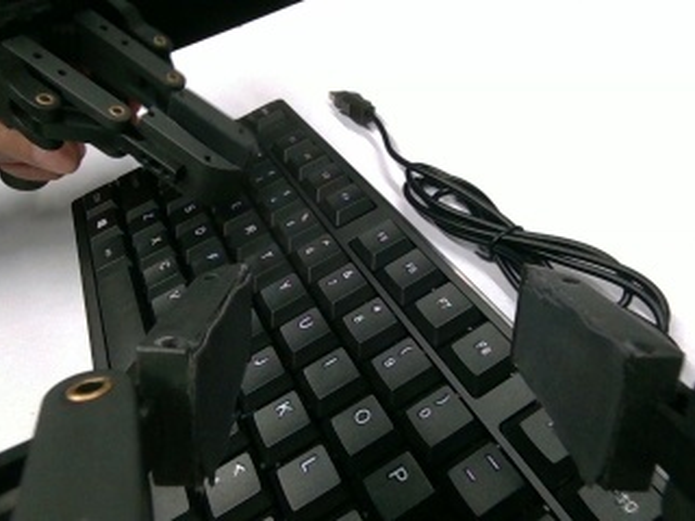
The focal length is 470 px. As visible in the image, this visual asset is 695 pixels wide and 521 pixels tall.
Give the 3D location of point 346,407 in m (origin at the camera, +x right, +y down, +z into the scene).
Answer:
(0.000, 0.042, 0.136)

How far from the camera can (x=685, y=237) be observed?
0.176 metres

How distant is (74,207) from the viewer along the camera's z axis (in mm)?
243

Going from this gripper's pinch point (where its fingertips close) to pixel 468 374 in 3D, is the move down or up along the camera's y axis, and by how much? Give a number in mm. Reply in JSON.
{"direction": "down", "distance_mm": 26}

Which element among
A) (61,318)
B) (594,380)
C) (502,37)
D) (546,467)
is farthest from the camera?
(502,37)

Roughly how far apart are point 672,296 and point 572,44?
190 mm

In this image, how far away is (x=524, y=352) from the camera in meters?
0.093

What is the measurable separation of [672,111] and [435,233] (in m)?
0.134

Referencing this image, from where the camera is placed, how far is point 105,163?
0.291 m

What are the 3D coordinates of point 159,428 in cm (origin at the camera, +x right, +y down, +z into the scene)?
(-2.5, 2.3, 6.3)

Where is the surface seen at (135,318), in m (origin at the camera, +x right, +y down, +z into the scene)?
(-0.080, 0.022, 0.177)

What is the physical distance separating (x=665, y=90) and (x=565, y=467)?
0.214 meters

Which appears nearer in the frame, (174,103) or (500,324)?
(500,324)

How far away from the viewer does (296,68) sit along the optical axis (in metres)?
0.335

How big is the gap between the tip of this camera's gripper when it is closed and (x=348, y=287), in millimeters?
50

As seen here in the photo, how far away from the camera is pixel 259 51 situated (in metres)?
0.368

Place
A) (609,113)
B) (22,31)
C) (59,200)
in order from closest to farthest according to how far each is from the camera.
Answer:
1. (22,31)
2. (609,113)
3. (59,200)

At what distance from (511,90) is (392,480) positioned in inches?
8.84

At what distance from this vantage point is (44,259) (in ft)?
0.785

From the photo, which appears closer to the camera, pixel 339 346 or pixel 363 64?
pixel 339 346

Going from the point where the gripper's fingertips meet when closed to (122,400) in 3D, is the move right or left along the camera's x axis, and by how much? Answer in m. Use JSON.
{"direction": "left", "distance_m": 0.034}

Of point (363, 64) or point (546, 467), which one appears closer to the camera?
point (546, 467)

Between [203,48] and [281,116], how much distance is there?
7.60 inches

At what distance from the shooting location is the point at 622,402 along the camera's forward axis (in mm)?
66

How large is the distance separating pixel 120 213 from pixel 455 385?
181mm

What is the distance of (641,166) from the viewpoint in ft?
0.675

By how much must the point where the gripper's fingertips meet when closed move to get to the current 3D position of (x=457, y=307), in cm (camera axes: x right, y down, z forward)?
(2.8, 0.8, 3.5)
